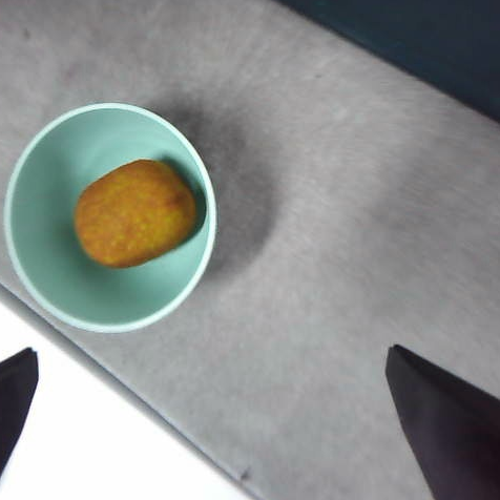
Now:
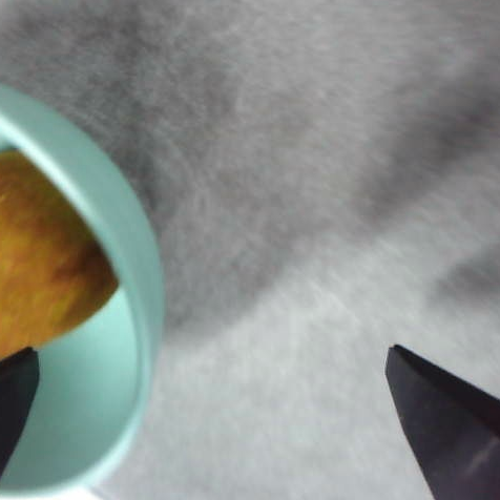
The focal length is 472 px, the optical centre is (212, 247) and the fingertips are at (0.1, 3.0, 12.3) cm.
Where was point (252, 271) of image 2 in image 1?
[260, 227]
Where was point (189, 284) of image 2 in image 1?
[225, 240]
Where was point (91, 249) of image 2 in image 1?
[182, 196]
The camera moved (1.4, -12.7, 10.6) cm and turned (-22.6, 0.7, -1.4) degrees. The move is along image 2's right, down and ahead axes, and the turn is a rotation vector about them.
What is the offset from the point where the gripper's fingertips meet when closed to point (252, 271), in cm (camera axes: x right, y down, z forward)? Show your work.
Same point in image 1: (260, 227)
Lens distortion: small
Corrected for the turn = (260, 227) rotated by (22.6, -0.7, 1.4) degrees = (262, 28)
Disparity in y = 28 - 271 = -243 px
Pixels from centre = 28 - 247 = -219 px
Depth = (focal length * move down - pixels from centre * move ahead) / disparity = (472 * (-12.7) - (-219) * 10.6) / (-243) = (-5994.4 - (-2321.4)) / (-243) = -3673 / (-243) = 15.1 cm
Right of the camera = (x - centre x) * depth / focal length = (252 - 212) * 15.1 / 472 = 1.3 cm
Down from the camera = (y - centre y) * depth / focal length = (271 - 247) * 15.1 / 472 = 0.8 cm
From the fingertips = (right, down, depth) - fingertips = (1.3, 0.8, 15.1) - (0.1, 3.0, 12.3) = (1.2, -2.2, 2.8) cm
Between the fingers? no
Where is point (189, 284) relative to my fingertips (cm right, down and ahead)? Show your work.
Same point in image 1: (225, 240)
Lens distortion: small
Corrected for the turn = (225, 240) rotated by (22.6, -0.7, 1.4) degrees = (223, 43)
Disparity in y = 43 - 284 = -241 px
Pixels from centre = 43 - 247 = -204 px
Depth = (focal length * move down - pixels from centre * move ahead) / disparity = (472 * (-12.7) - (-204) * 10.6) / (-241) = (-5994.4 - (-2162.4)) / (-241) = -3832 / (-241) = 15.9 cm
Right of the camera = (x - centre x) * depth / focal length = (189 - 212) * 15.9 / 472 = -0.8 cm
Down from the camera = (y - centre y) * depth / focal length = (284 - 247) * 15.9 / 472 = 1.2 cm
From the fingertips = (right, down, depth) - fingertips = (-0.8, 1.2, 15.9) - (0.1, 3.0, 12.3) = (-0.9, -1.8, 3.6) cm
Between the fingers? no
